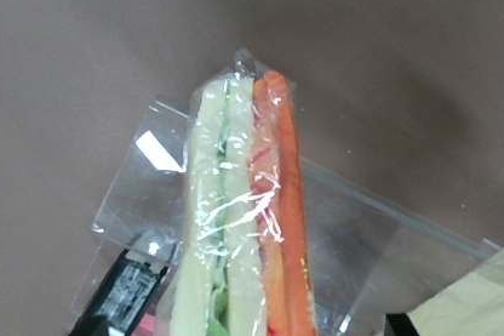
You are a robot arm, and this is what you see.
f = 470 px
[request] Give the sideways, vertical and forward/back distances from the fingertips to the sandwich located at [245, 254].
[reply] left: 0.3 centimetres, up: 1.5 centimetres and forward: 2.1 centimetres
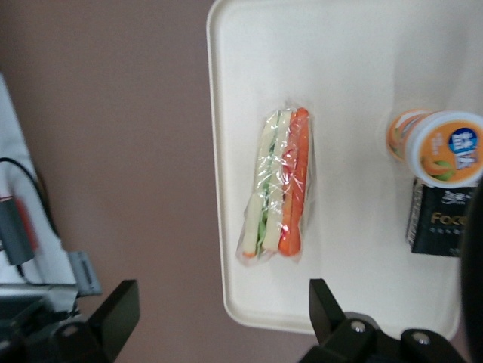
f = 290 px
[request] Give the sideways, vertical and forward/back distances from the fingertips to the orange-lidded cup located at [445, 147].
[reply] right: 14.8 centimetres, up: 7.1 centimetres and forward: 5.4 centimetres
